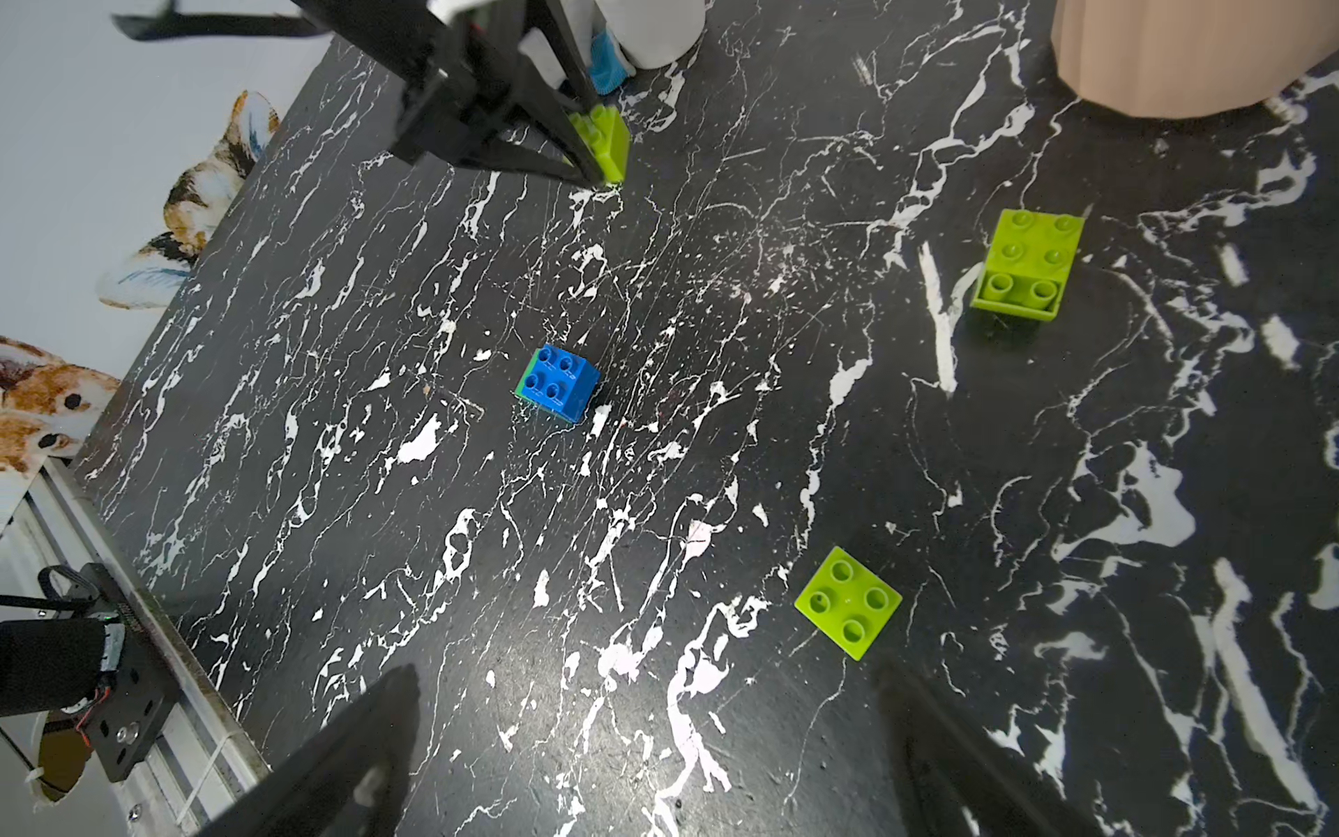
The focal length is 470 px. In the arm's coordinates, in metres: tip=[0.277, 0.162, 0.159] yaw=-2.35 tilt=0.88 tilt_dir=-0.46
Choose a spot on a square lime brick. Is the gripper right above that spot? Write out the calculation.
Square lime brick: pixel (848, 602)
Where the gripper would land: (760, 647)
Error right in the picture ≈ 0.042 m
Error up in the picture ≈ 0.019 m
Picture right, in the arm's axes = (cos(yaw), sin(yaw)) = (cos(-2.35), sin(-2.35)) = (-0.703, -0.711)
Picture up, in the arm's axes = (-sin(yaw), cos(yaw)) = (0.711, -0.703)
Move = error right × picture right + error up × picture up = 0.042 × (-0.703, -0.711) + 0.019 × (0.711, -0.703) = (-0.016, -0.043) m
Goal = tip + move = (0.277, 0.162) + (-0.016, -0.043) = (0.261, 0.119) m
Distance to move = √((-0.016)² + (-0.043)²) = 0.046 m
Lined up (within 0.02 m)? 0.046 ≥ 0.02, so no
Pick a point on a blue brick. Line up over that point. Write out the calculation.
Blue brick: pixel (560, 379)
Where the gripper would land: (760, 647)
Error right in the picture ≈ -0.105 m
Error up in the picture ≈ 0.136 m
Picture right, in the arm's axes = (cos(yaw), sin(yaw)) = (cos(-2.35), sin(-2.35)) = (-0.703, -0.711)
Picture up, in the arm's axes = (-sin(yaw), cos(yaw)) = (0.711, -0.703)
Move = error right × picture right + error up × picture up = -0.105 × (-0.703, -0.711) + 0.136 × (0.711, -0.703) = (0.171, -0.021) m
Goal = tip + move = (0.277, 0.162) + (0.171, -0.021) = (0.448, 0.141) m
Distance to move = √(0.171² + (-0.021)²) = 0.172 m
Lined up to begin with (within 0.02 m)? 0.172 ≥ 0.02, so no
